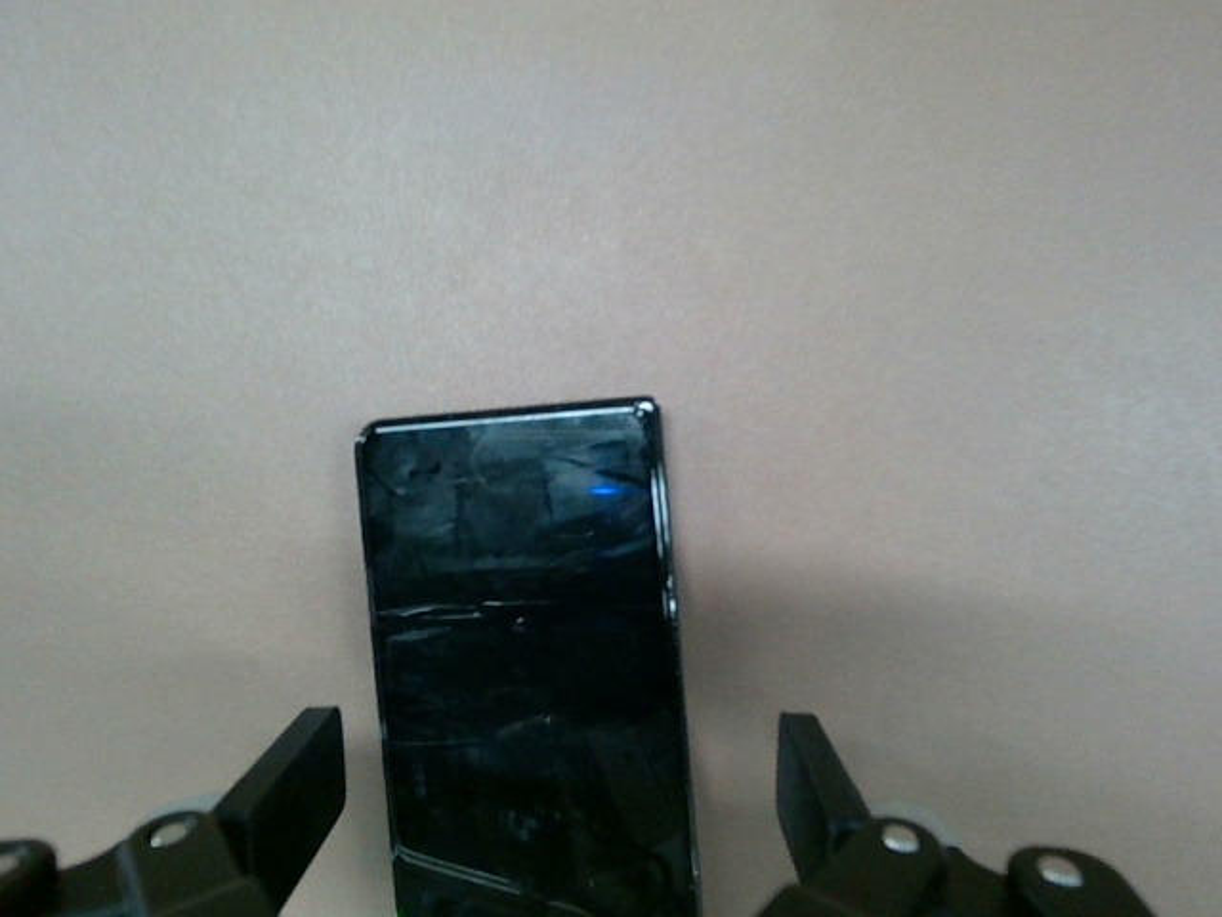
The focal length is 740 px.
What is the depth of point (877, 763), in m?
0.18
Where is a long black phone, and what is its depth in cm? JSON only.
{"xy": [524, 612], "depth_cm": 17.0}
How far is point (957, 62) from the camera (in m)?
0.18
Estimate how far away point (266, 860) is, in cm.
11.6
